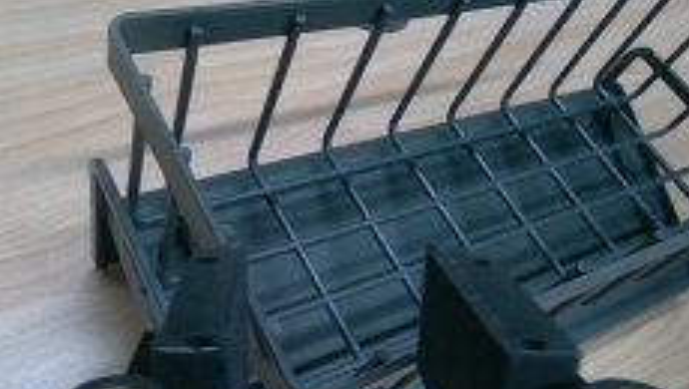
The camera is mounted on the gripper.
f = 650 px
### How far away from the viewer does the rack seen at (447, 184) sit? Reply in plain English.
Its depth is about 0.265 m.

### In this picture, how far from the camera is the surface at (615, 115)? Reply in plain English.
0.307 m, roughly.

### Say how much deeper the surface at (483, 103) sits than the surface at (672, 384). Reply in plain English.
0.069 m farther.

